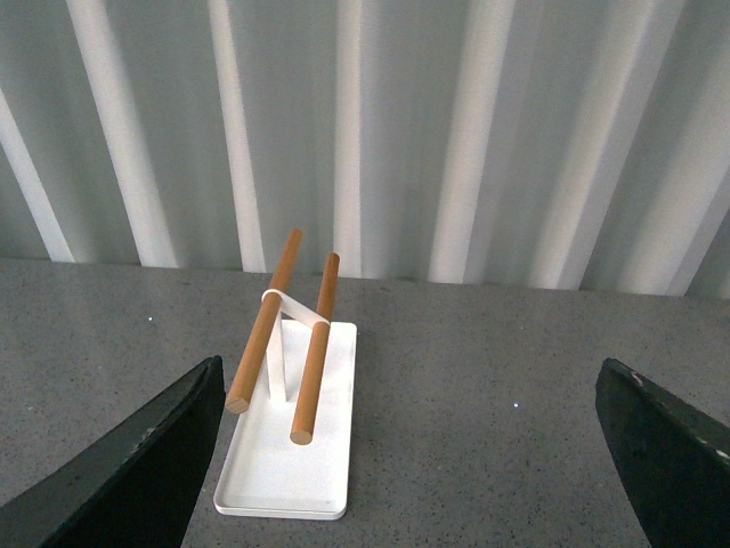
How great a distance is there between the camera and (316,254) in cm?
71.7

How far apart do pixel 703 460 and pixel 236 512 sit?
36.7 cm

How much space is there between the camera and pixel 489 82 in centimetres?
52.8

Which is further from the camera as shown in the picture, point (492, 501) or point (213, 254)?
point (213, 254)

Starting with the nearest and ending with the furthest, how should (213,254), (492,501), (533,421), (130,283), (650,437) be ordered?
(650,437) < (492,501) < (533,421) < (130,283) < (213,254)

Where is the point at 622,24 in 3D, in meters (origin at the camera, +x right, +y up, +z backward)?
(0.285, 0.283, -0.499)

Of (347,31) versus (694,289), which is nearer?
(347,31)

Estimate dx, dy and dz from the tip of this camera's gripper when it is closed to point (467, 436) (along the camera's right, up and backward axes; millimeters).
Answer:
(91, -131, -343)

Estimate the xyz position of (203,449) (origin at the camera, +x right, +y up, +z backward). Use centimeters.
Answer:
(-3.2, -3.3, -8.9)

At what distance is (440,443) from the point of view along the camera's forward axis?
43.6 cm

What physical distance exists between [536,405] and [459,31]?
0.426 meters

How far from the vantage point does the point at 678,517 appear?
77 mm

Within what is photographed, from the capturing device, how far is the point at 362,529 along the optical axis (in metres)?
0.361

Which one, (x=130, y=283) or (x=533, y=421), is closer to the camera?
(x=533, y=421)

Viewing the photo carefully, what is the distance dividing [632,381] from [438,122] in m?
0.544

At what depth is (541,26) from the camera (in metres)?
0.514

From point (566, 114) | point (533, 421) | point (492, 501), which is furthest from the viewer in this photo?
point (566, 114)

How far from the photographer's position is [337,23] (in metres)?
0.512

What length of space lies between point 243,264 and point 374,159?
265 mm

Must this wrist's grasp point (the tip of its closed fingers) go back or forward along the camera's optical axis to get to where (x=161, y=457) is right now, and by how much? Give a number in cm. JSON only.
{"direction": "back", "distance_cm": 2.8}

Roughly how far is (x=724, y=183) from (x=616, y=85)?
0.207m

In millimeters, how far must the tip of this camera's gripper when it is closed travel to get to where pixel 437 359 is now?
450

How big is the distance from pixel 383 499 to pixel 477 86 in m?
0.456

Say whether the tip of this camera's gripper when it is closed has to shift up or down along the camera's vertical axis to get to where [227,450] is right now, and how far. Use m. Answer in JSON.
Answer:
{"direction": "down", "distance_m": 0.135}

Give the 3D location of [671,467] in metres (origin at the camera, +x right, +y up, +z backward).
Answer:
(0.053, -0.032, -0.078)

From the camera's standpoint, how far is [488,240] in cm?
66.1

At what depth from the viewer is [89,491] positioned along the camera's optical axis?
0.201ft
